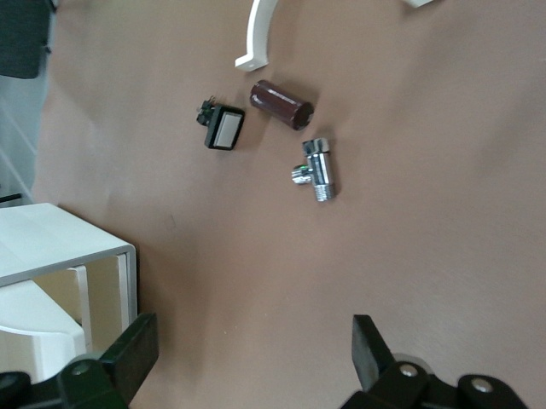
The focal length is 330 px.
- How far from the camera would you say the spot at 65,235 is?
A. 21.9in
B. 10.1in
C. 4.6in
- A
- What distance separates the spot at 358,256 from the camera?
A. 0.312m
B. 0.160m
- A
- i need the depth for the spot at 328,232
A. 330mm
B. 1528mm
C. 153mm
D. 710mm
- A
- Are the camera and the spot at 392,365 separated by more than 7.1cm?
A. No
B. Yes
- B
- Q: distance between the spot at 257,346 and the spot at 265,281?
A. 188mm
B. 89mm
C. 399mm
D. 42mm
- B
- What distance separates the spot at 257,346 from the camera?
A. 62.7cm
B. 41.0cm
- B
